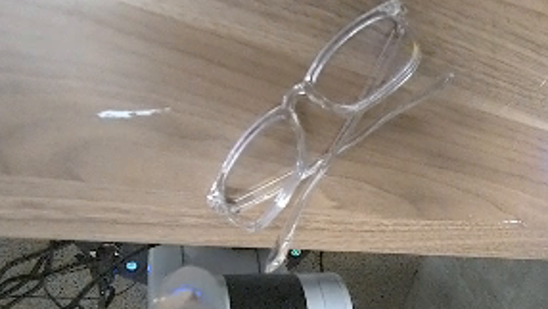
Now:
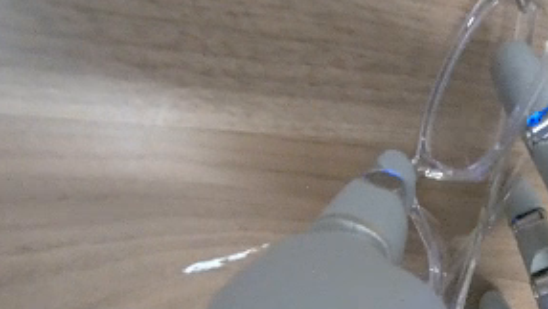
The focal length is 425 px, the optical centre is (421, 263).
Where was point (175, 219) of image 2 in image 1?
[94, 70]
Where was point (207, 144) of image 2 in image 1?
[125, 16]
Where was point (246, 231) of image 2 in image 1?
[153, 93]
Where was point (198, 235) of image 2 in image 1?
[112, 87]
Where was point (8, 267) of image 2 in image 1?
out of view
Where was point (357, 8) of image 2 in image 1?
out of view
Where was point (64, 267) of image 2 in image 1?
out of view
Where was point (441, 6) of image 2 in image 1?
out of view
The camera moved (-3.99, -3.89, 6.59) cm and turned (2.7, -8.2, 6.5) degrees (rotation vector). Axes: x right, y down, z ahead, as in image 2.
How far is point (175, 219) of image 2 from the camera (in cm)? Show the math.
In image 1: (94, 70)
Lens distortion: small, but non-square pixels can throw off triangulation
Estimated depth ≈ 13.8 cm
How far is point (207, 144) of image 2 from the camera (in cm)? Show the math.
In image 1: (125, 16)
Lens distortion: small, but non-square pixels can throw off triangulation
Estimated depth ≈ 13.2 cm
